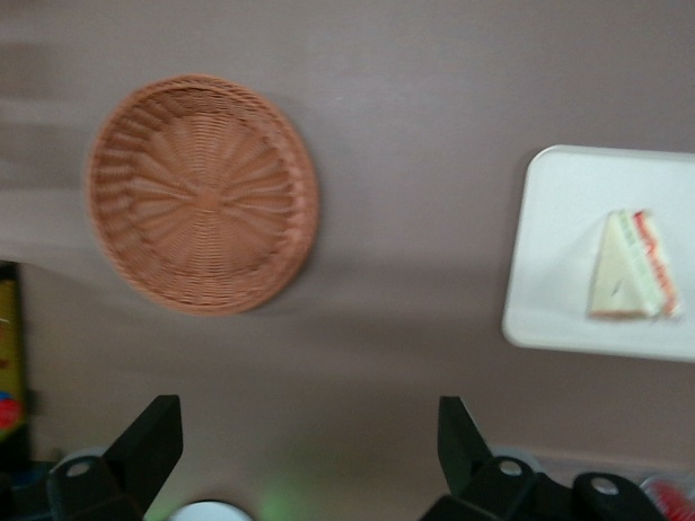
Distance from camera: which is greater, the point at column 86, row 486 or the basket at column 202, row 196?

basket at column 202, row 196

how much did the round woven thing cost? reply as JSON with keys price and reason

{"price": null, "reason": "can't tell the price from a photo"}

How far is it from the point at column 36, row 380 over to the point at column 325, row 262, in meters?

0.489

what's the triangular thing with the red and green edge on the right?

It's a sandwich wedge, real or toy.

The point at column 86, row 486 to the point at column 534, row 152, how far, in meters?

0.572

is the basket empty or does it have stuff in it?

empty

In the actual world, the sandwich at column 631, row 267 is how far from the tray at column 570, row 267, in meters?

0.068

